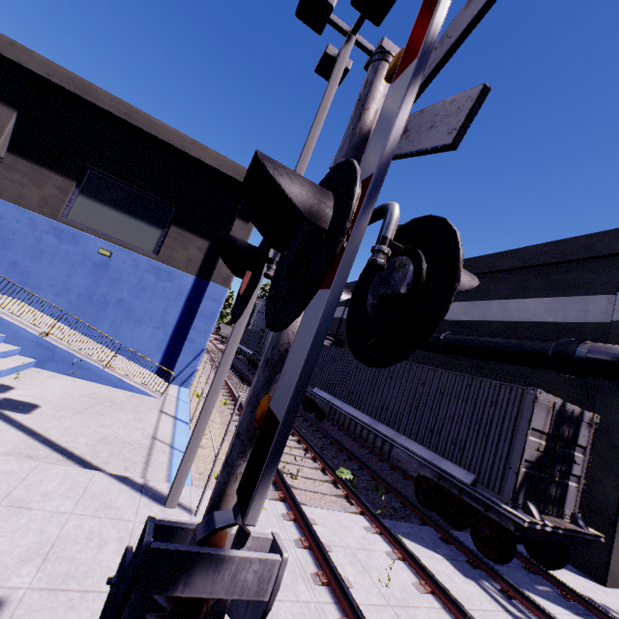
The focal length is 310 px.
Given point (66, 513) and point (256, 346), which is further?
point (256, 346)

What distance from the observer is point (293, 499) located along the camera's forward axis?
21.2ft

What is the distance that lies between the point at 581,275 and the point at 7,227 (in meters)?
22.4

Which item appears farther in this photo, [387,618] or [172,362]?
[172,362]

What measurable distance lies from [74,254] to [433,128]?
15.9 m

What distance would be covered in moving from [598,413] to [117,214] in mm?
19588

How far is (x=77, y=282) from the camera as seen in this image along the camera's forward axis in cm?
1323

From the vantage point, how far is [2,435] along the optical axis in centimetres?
564

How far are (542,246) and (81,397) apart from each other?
17.7 m

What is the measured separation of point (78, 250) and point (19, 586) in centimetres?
1344

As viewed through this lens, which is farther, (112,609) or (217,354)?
(217,354)

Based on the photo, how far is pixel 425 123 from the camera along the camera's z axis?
159 centimetres

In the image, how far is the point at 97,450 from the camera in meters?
6.29

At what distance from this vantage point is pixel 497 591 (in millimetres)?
6102

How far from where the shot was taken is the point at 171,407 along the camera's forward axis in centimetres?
1071

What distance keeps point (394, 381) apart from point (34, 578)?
1025cm

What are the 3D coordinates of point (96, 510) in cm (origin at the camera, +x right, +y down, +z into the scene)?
(-308, 290, 447)

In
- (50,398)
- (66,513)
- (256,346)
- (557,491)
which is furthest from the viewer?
(256,346)

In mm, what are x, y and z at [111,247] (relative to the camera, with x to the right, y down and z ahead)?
(-8767, -2765, 13719)

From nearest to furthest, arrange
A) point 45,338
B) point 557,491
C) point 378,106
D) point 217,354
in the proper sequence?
point 378,106 → point 557,491 → point 45,338 → point 217,354

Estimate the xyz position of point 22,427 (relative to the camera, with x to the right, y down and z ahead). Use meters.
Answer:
(-5.68, 2.35, 6.13)

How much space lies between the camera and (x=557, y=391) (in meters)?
10.9

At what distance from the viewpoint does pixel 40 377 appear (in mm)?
9156
